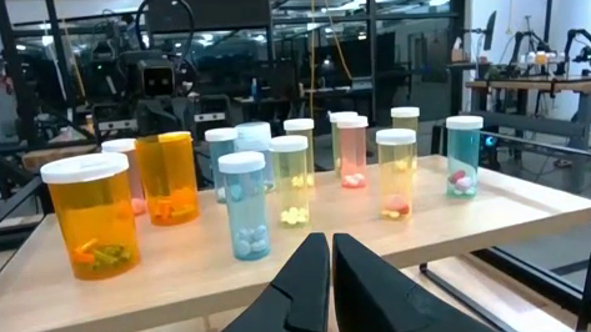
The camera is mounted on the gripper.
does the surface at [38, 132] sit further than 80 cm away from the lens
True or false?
true
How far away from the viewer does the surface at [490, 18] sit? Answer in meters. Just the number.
3.963
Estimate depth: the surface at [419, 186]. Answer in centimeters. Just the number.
35.8
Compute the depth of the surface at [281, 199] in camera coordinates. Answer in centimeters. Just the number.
29.0
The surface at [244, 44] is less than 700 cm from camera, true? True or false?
true
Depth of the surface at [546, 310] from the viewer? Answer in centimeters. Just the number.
40.4
